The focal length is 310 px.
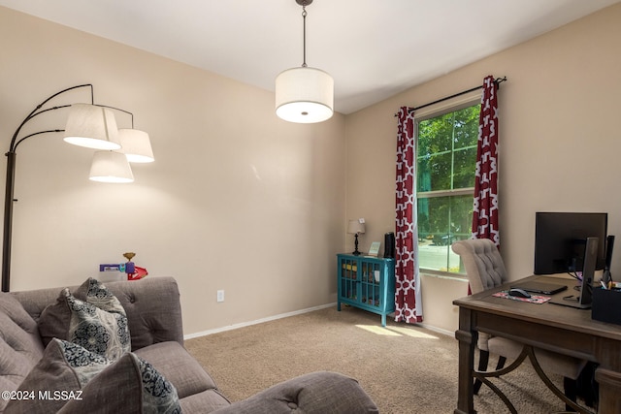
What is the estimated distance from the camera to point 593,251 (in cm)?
151

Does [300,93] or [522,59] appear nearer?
[300,93]

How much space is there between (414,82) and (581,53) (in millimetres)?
1436

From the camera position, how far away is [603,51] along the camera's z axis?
2.25 m

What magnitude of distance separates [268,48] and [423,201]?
227cm

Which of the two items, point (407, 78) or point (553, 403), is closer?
point (553, 403)

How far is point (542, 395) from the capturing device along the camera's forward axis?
6.57 feet

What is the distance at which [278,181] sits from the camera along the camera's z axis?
3.72 metres

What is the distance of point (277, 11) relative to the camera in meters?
2.26

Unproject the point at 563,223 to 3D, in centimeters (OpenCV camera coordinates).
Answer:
(153, 10, 185)

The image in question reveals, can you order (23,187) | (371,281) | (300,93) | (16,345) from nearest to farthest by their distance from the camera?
1. (16,345)
2. (300,93)
3. (23,187)
4. (371,281)

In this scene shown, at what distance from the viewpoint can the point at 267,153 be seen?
3619mm

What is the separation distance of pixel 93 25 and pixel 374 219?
338 centimetres

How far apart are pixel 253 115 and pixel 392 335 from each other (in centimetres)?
282

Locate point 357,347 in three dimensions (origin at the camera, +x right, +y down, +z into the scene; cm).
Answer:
(43, 129, 281)

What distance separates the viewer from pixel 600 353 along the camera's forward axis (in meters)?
1.30

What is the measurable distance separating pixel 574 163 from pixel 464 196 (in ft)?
3.00

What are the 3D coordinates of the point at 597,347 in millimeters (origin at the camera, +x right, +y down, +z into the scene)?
(1221, 599, 1303)

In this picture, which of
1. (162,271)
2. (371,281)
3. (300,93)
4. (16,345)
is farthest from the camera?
(371,281)

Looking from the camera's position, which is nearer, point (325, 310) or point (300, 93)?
point (300, 93)

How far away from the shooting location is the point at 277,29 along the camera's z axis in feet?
8.14

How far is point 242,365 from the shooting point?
2.47 m

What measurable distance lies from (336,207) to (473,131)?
1.91 m
